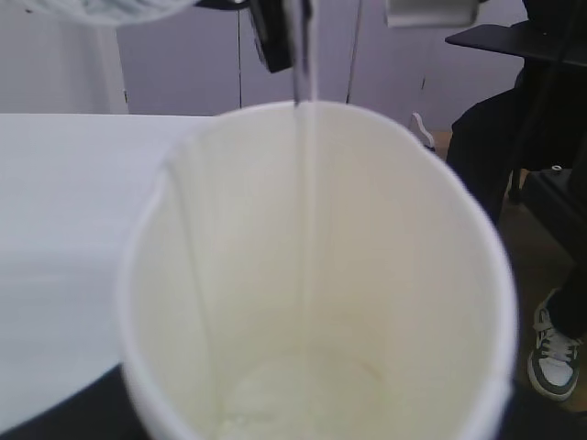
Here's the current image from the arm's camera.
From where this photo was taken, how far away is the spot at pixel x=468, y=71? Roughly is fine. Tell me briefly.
I'd estimate 1.9 meters.

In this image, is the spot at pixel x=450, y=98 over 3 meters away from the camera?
no

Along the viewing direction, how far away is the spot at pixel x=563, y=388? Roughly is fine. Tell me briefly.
Approximately 1.0 meters.

